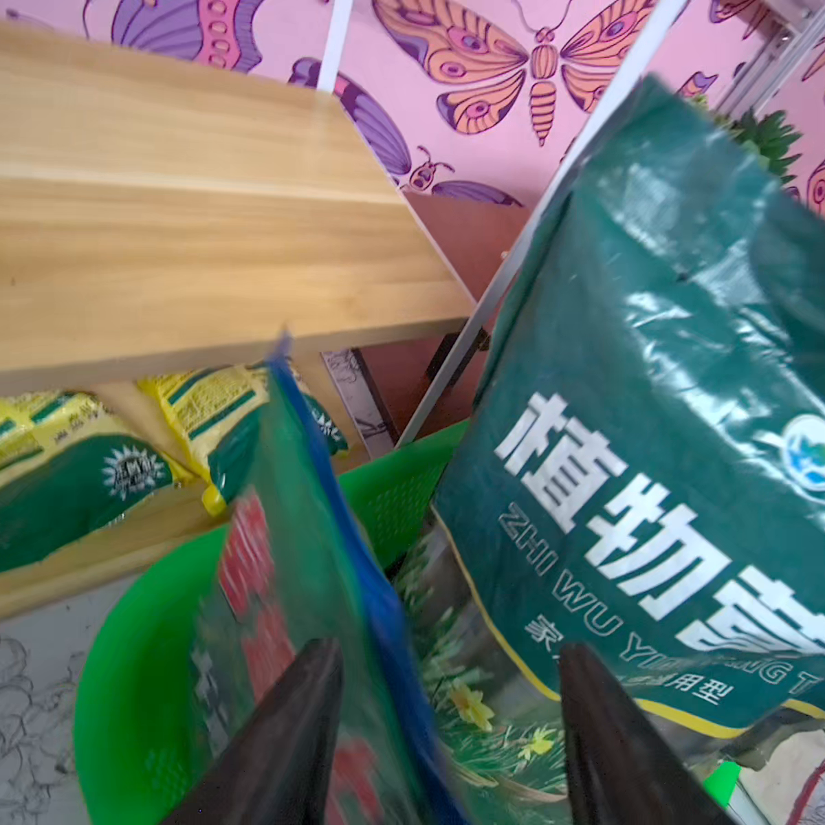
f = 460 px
Operator: Please say distance from gripper finger tip until the green basket seen at (135, 711). I need it in metres. A rough figure will do. Leave out the unit.
Robot: 0.18
Operator: Would a move to the left bring the gripper in line with the large dark green fertilizer bag seen at (768, 485)? (yes/no)
Robot: no
Operator: how much the gripper must go left-right, up-down and front-back for touching the shelf plank seen at (84, 213)? I need it in metres. A rough figure will do.
Robot: 0.14 to the left, 0.07 up and 0.12 forward
Operator: Give the up/down error between the gripper's forward axis and the large dark green fertilizer bag seen at (768, 485), measured in the wrist camera view. I need it in metres. A rough figure will do.
Robot: 0.02 up
